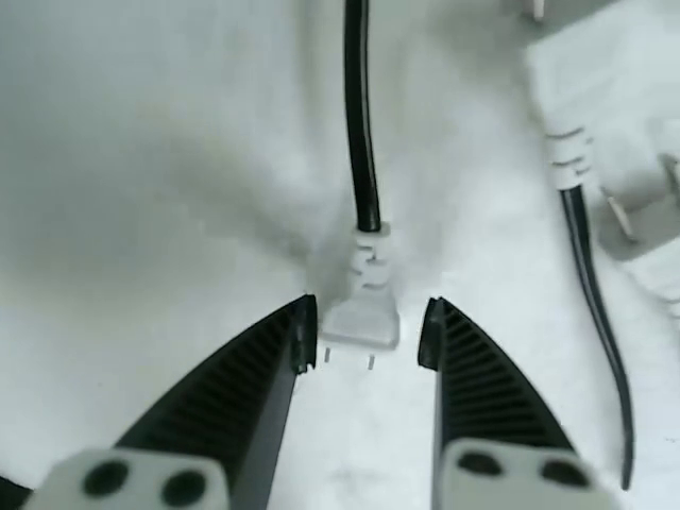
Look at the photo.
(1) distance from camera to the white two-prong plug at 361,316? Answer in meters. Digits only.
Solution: 0.124
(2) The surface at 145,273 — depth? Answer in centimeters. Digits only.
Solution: 12.7
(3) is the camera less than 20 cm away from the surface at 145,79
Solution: yep
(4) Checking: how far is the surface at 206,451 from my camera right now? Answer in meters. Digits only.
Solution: 0.080
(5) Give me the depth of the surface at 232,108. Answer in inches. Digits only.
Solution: 4.0
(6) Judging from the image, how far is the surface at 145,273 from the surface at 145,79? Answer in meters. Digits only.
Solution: 0.051
